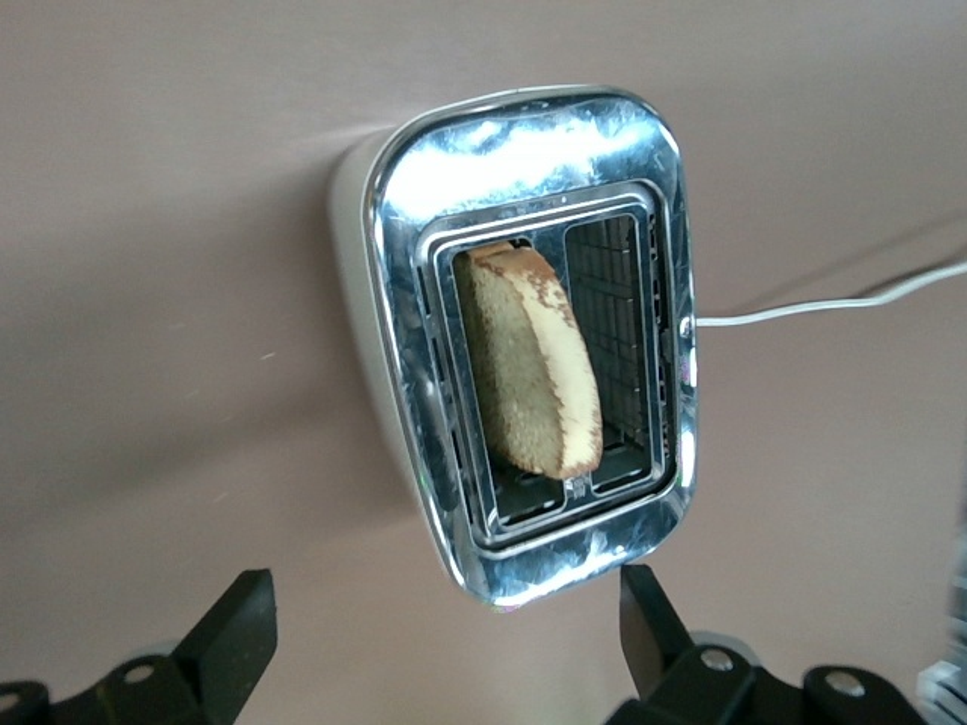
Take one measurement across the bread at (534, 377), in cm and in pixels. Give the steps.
True size ≈ 10.2 cm
Edge pixels: (508, 241), (554, 479)
Size in the image = √((554 − 508)² + (479 − 241)²) = 242 px
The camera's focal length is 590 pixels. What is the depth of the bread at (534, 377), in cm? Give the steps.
Depth = focal length × true size ÷ size in the image = 590 × 10.2 ÷ 242 = 24.9 cm
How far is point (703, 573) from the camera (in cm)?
61.7
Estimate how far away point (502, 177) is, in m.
0.234
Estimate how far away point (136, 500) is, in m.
0.395
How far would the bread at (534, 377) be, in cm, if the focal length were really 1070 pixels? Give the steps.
Depth = focal length × true size ÷ size in the image = 1070 × 10.2 ÷ 242 = 45.1 cm
